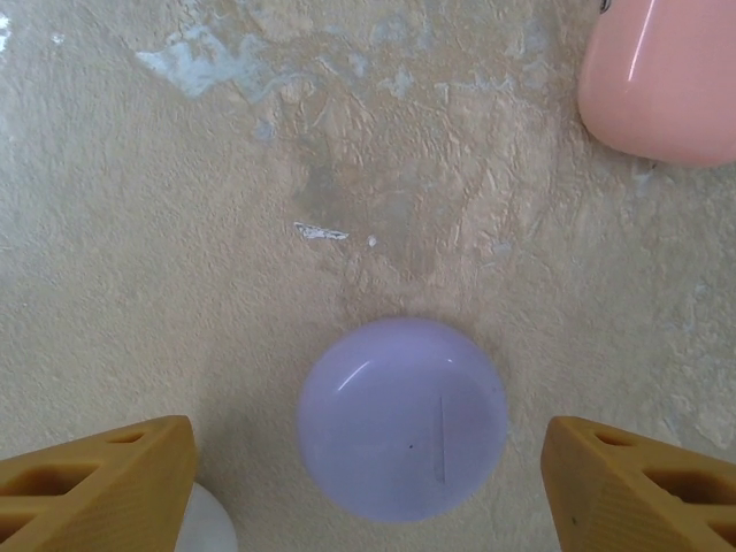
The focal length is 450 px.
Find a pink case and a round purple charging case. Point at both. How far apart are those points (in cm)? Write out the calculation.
Pink case: at (658, 79), depth: about 8.9 cm
Round purple charging case: at (403, 413), depth: about 9.7 cm
Gap across the image: about 8.5 cm
Depth gap = 9.7 - 8.9 = 0.8 cm
Distance = sqrt(gap across the image^2 + depth gap^2) = sqrt(8.5^2 + 0.8^2) = 8.5 cm
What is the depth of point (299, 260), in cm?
10.7
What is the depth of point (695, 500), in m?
0.07
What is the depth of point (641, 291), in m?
0.12
